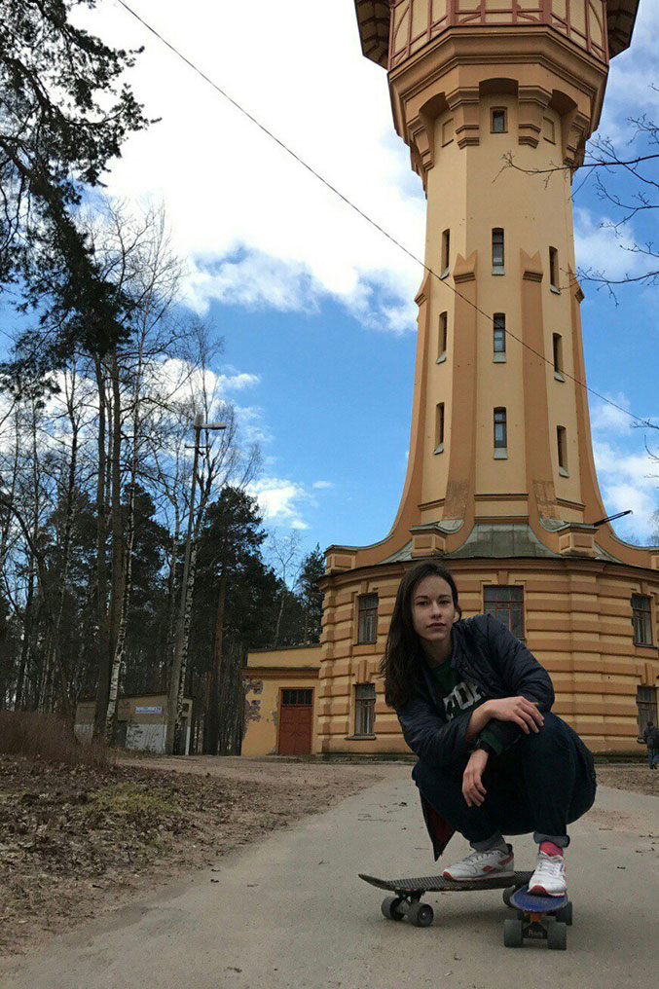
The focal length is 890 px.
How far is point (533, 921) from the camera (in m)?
3.191
